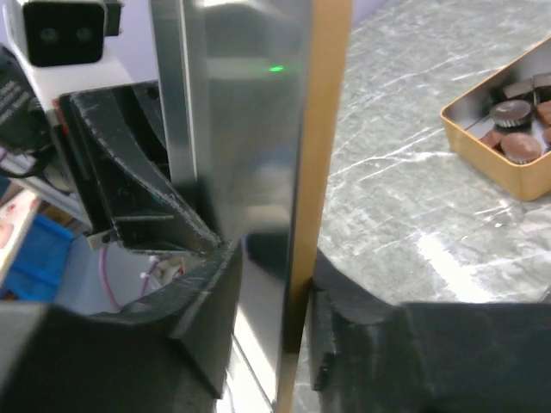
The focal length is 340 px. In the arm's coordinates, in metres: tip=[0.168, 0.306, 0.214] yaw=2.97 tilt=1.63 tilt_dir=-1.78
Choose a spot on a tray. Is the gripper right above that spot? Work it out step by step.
Tray: at (466, 118)
Going straight down, the gripper lands at: (409, 374)
Gap right in the picture ≈ 0.131 m
Gap up in the picture ≈ 0.234 m
Picture right, in the arm's axes = (cos(yaw), sin(yaw)) = (cos(2.97), sin(2.97)) = (-0.985, 0.171)
Picture up, in the arm's axes = (-sin(yaw), cos(yaw)) = (-0.171, -0.985)
Move = gap right · picture right + gap up · picture up = 0.131 · (-0.985, 0.171) + 0.234 · (-0.171, -0.985) = (-0.169, -0.208) m
Goal = tip + move = (0.168, 0.306) + (-0.169, -0.208) = (-0.001, 0.098) m
Length of the move = √((-0.169)² + (-0.208)²) = 0.268 m
Lined up (within 0.02 m)? 0.268 ≥ 0.02, so no
